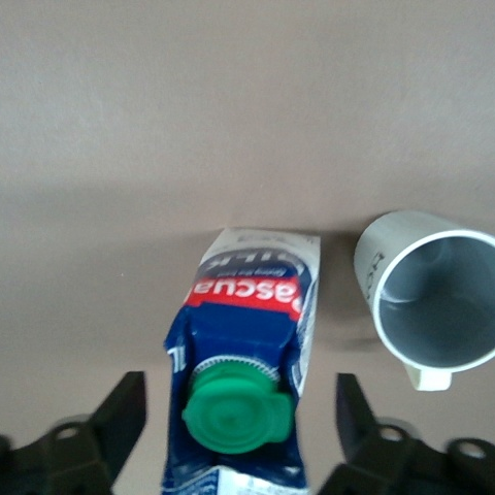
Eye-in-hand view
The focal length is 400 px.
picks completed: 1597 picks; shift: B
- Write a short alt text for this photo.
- A carton with a green cap sits between the black fingers of a gripper, next to a white mug on a plain surface.
- how far the milk located at (x=240, y=372) from gripper fingers
In centimeters, please.
- 4.4 centimeters
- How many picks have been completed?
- 1597 picks have been completed.
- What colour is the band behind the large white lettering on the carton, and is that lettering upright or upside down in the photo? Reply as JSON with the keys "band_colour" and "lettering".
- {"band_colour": "red", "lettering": "upside down"}
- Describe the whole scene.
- A blue and white carton with a green screw cap lies between two black gripper fingers at the bottom of the view. To its right is a white mug with its open end facing the camera. Both are on a plain, greyish-beige surface with soft shadows.
